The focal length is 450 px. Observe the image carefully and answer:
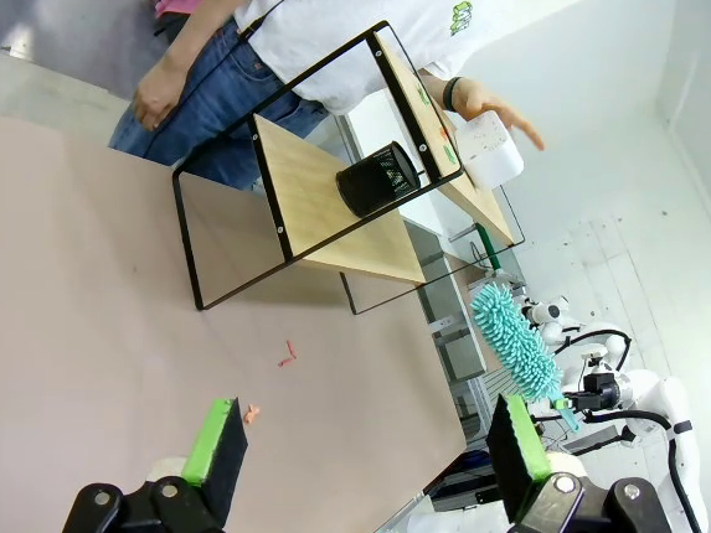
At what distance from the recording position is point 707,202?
9.603 ft

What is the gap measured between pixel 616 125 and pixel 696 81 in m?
1.144

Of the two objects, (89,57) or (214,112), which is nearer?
(214,112)

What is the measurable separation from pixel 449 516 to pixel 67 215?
98.0cm

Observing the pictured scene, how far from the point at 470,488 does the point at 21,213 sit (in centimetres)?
224.2

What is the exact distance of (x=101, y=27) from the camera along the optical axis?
1426 mm

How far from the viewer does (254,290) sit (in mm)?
654

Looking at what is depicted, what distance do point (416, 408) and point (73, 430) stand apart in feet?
2.468

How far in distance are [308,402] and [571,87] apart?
9.987ft

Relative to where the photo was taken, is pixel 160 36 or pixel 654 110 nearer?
pixel 160 36

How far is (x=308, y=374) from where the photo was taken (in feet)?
2.226

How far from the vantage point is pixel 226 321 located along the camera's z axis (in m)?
0.576

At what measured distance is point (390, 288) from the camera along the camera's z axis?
109.7 centimetres

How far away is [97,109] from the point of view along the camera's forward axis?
129.9 centimetres

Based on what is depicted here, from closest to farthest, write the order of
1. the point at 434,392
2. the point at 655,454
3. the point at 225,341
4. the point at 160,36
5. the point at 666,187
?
the point at 225,341, the point at 434,392, the point at 160,36, the point at 655,454, the point at 666,187

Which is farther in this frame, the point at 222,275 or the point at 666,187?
the point at 666,187

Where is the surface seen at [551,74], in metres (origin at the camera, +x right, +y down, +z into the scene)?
(1.300, -1.269, 2.597)

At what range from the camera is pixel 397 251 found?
0.755m

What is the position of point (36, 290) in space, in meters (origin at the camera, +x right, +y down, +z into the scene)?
(-0.308, 0.022, 0.358)

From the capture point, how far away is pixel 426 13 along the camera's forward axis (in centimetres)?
67.1

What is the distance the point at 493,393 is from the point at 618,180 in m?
2.402

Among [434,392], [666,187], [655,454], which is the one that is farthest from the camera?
[666,187]

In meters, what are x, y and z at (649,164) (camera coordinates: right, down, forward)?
(2.541, -0.894, 3.237)
